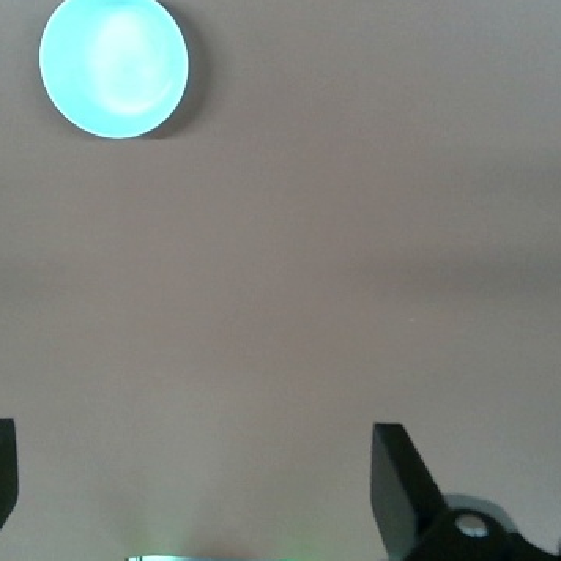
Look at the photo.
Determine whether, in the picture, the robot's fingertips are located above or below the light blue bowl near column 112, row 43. below
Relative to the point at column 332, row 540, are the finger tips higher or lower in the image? higher
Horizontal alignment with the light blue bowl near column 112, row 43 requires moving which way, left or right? left
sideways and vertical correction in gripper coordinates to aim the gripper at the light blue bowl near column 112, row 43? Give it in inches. 3.7 left / 6.5 up
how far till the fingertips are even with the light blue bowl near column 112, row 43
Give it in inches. 14.9
